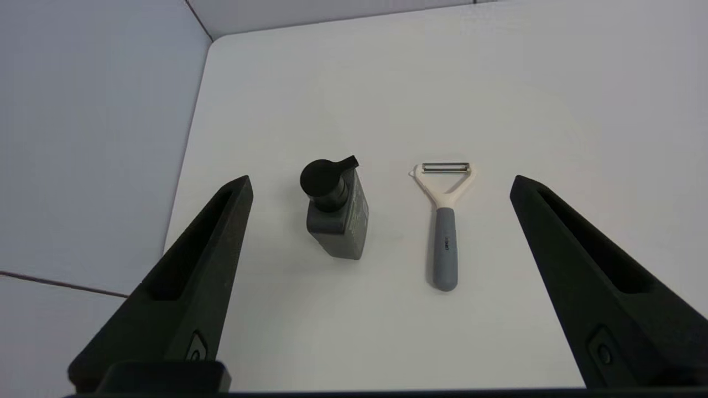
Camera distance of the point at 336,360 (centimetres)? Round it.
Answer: 35 centimetres
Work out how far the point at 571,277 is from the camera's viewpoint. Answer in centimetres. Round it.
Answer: 9 centimetres
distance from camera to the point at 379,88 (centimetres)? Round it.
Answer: 47 centimetres
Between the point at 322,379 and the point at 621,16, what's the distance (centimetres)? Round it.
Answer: 57 centimetres
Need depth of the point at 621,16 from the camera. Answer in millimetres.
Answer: 455 millimetres
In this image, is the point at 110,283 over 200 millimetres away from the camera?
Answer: yep
